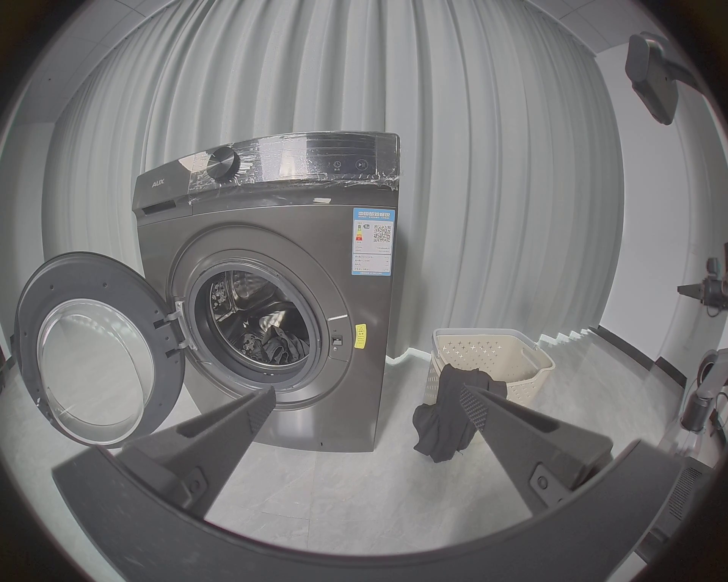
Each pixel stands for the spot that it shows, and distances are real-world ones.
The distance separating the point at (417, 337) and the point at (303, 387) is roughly 79.3 cm.
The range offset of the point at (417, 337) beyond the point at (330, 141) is 81.9 cm.
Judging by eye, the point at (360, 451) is 53.7 cm from the camera.
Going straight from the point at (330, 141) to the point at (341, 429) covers 66.9 cm.
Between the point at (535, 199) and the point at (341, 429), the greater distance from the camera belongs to the point at (535, 199).
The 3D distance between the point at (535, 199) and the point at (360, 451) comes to 139.3 cm.
